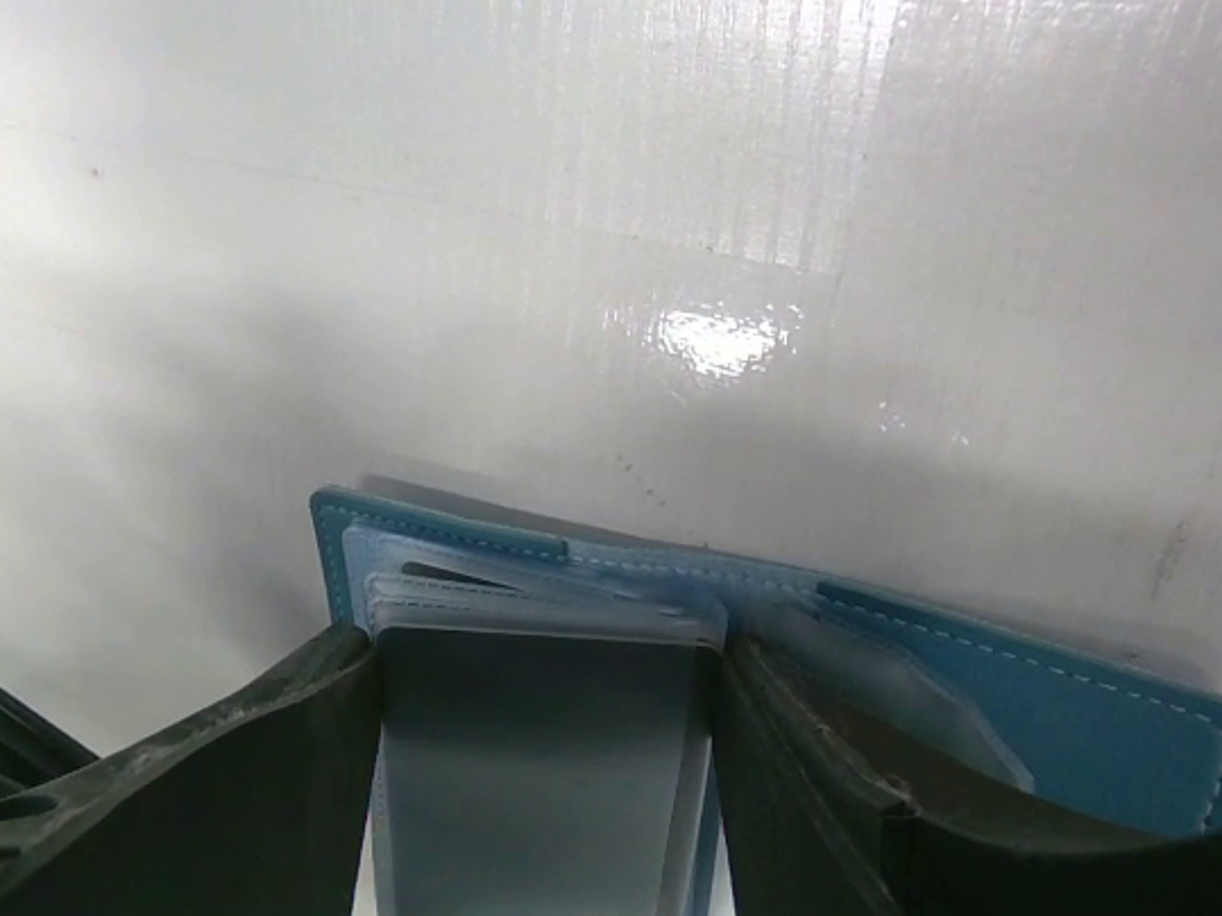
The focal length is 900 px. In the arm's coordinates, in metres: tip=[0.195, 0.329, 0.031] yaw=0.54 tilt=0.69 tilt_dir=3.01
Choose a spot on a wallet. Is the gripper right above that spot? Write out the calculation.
Wallet: pixel (547, 810)
Where the gripper would land: (558, 646)
Gap right in the picture ≈ 0.005 m
Gap up in the picture ≈ -0.024 m
Picture right, in the arm's axes = (cos(yaw), sin(yaw)) = (cos(0.54), sin(0.54)) = (0.858, 0.514)
Picture up, in the arm's axes = (-sin(yaw), cos(yaw)) = (-0.514, 0.858)
Move = gap right · picture right + gap up · picture up = 0.005 · (0.858, 0.514) + (-0.024) · (-0.514, 0.858) = (0.017, -0.018) m
Goal = tip + move = (0.195, 0.329) + (0.017, -0.018) = (0.212, 0.311) m
Distance to move = √(0.017² + (-0.018)²) = 0.025 m
Lined up (within 0.02 m)? 0.025 ≥ 0.02, so no
